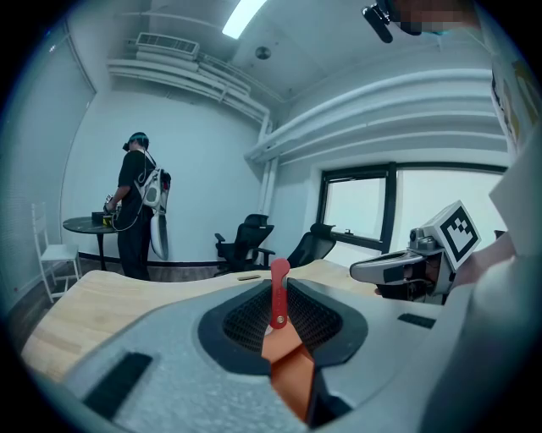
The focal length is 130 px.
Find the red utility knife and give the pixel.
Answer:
[277,294]

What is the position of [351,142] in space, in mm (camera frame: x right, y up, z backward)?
(875, 842, -1196)

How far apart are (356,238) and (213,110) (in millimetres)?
2945

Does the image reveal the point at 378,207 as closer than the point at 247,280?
No

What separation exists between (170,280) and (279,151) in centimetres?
235.4

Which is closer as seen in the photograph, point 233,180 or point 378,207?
point 378,207

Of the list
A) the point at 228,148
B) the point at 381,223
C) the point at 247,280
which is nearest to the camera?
the point at 247,280

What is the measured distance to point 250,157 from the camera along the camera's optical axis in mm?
2235

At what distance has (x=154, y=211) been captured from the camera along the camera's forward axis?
831 mm

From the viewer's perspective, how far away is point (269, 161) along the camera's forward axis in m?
2.080

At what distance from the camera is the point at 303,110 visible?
5.573 ft

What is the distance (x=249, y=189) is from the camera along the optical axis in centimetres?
230.5

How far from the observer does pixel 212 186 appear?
1.902 metres

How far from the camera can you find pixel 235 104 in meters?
1.635

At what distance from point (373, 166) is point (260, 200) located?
66.49 inches

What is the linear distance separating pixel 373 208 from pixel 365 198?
16.3cm

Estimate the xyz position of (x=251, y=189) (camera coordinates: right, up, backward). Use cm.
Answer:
(-41.5, 50.6, -234.0)

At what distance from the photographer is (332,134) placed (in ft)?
4.051
